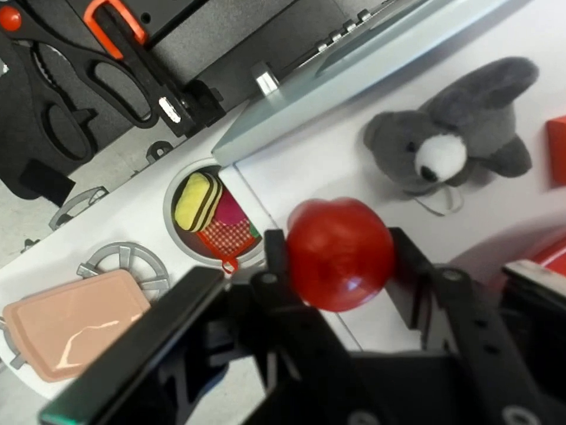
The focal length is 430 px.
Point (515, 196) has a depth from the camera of 21.2 centimetres.
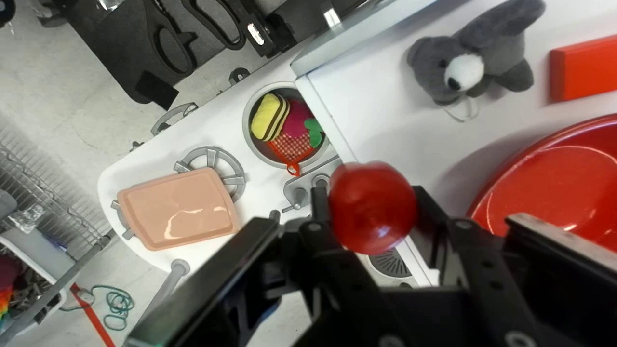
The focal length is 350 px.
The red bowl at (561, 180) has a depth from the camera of 23.5 centimetres.
